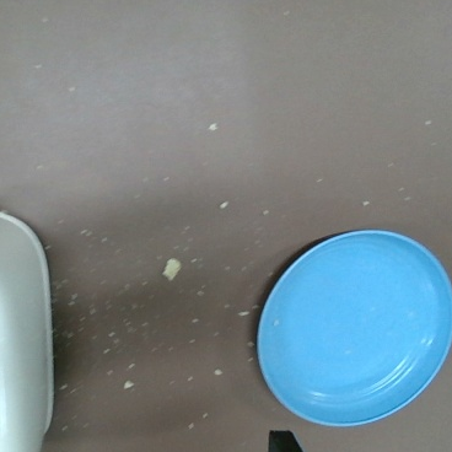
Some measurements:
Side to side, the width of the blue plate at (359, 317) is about 200 millimetres.
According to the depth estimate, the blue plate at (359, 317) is 471 millimetres from the camera.
